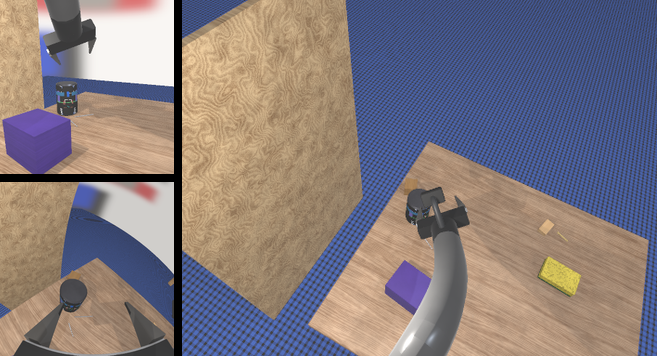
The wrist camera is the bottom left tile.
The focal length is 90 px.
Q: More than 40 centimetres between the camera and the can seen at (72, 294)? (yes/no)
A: No
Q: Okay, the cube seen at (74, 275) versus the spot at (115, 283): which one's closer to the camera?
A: The cube seen at (74, 275)
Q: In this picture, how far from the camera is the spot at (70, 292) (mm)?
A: 213 millimetres
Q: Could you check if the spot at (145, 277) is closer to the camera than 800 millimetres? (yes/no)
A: No
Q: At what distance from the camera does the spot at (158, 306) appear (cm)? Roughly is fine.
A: 128 centimetres
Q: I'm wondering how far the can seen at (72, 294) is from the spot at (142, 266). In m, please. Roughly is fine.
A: 2.48 metres
